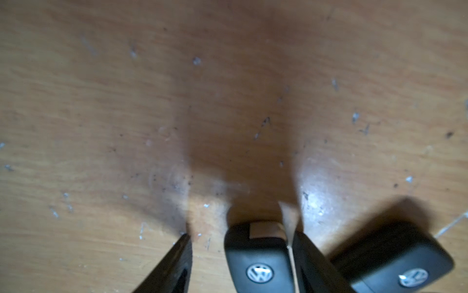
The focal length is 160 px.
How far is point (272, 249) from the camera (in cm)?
7.5
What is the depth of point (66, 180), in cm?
8.2
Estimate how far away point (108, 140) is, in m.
0.072
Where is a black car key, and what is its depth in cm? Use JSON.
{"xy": [257, 254], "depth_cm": 7.6}
